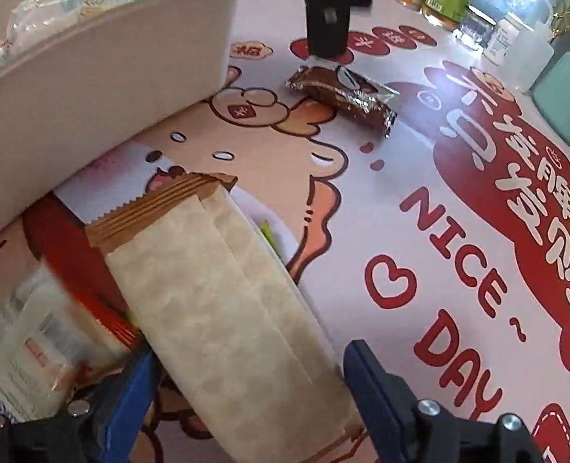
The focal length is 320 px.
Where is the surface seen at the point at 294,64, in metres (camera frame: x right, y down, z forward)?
(0.011, -0.138, 0.233)

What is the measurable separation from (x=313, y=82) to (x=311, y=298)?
0.15m

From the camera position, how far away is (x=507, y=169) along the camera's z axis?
0.748 feet

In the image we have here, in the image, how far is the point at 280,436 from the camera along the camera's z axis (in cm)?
9.3

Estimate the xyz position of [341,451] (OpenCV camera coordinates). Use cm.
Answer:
(2.7, 9.3, 10.9)

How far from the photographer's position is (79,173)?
0.497 feet

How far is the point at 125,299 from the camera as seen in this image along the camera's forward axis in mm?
98

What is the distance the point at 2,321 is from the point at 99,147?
10.6 cm

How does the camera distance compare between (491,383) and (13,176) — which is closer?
(13,176)

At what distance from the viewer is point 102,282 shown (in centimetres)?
12.6

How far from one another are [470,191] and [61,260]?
0.26 m

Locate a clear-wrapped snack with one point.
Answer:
(32, 344)

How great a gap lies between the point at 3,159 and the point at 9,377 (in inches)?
3.91

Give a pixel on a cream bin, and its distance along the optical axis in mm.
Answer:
(57, 114), 111 mm

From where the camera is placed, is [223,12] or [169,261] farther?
[223,12]

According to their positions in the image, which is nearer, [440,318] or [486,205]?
[440,318]

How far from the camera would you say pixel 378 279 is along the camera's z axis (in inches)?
5.97

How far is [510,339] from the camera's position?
14.9 centimetres

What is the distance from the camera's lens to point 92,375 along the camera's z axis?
9.6 centimetres

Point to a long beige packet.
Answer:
(226, 319)

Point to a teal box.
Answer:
[569, 99]
